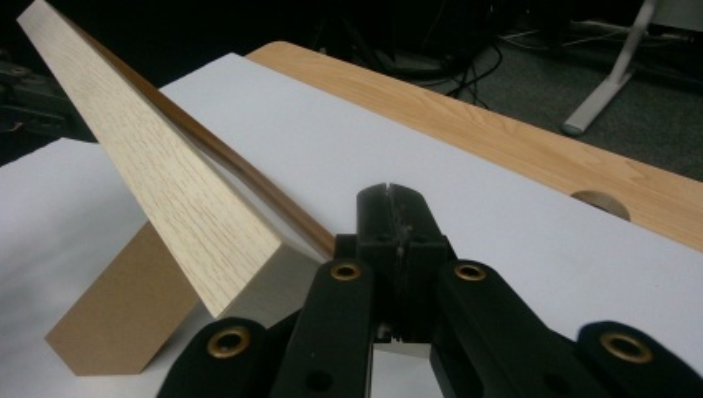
How much larger is the depth of the surface at (400,70) than that of the brown stand near (125,317) (centimetres)? Digits only.
Answer:
138.5
The surface at (100,314) is how far from the camera (centimetres)? Digits only.
Answer:
21.1
Say whether the surface at (198,320) sits closer to the lens than the surface at (365,153) does.
Answer:
yes
Quick one: depth of the surface at (552,103) (centimetres)? Digits only.
Answer:
136.4
Give an estimate of the distance between the brown stand near (125,317) and the surface at (556,178). (in centimetres) Digits only.
Answer:
36.8
which one closer to camera, the surface at (479,314) or the surface at (556,178)?
Answer:
surface at (479,314)
how far is the surface at (365,153) from the surface at (400,70) in real life
(in centimetres) Digits only.
Answer:
135.3
